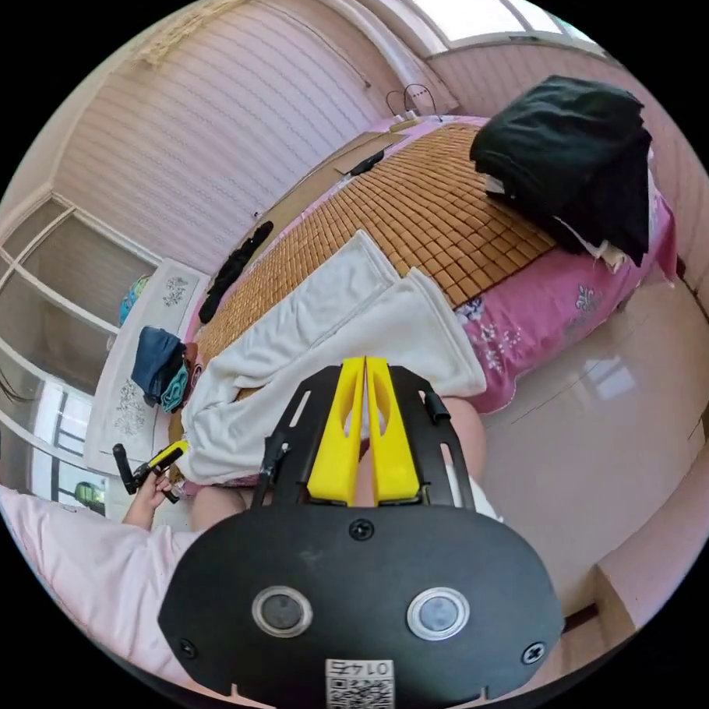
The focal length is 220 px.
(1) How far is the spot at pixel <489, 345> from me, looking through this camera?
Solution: Somewhere near 254 millimeters.
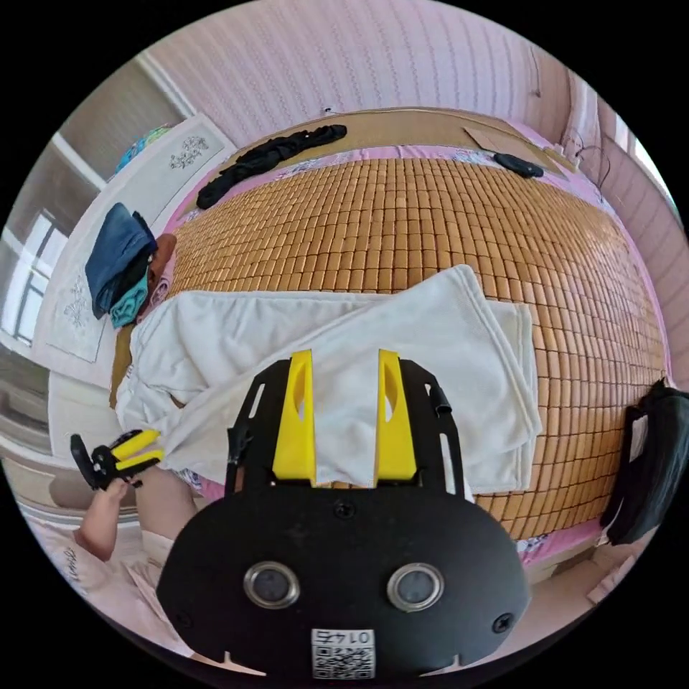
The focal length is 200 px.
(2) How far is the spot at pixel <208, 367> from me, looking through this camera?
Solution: Somewhere near 310 millimeters.
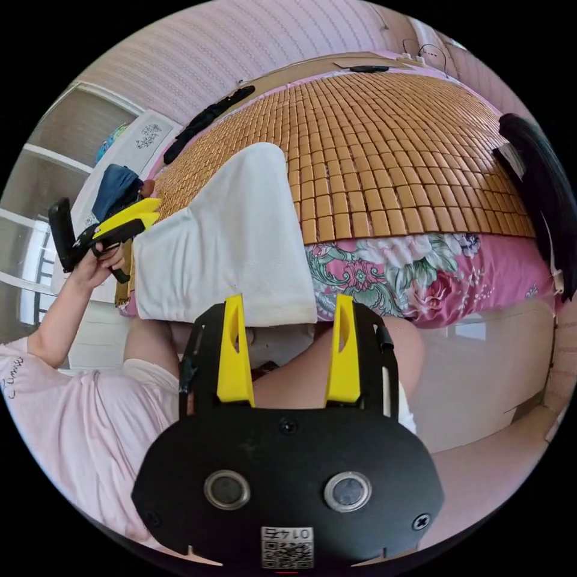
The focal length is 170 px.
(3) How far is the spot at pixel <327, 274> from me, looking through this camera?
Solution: Somewhere near 206 millimeters.
